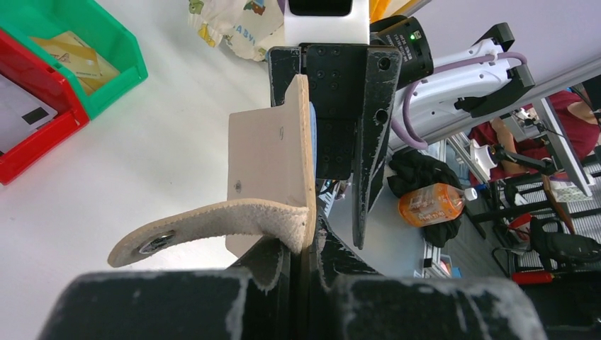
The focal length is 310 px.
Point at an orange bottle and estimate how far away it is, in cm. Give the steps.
Position in the image: (431, 205)
Edges: (399, 212), (476, 194)
Size in the image = √((476 − 399)² + (212 − 194)²) = 79 px
Physical size ≈ 20.5 cm
Depth = focal length × physical size ÷ size in the image = 310 × 20.5 ÷ 79 = 80.4 cm
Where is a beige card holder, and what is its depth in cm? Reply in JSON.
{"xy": [268, 208], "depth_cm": 9.8}
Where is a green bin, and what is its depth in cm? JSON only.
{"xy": [32, 18], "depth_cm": 42.7}
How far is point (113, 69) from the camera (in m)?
0.477
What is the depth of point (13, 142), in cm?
35.5
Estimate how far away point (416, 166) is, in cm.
91.7
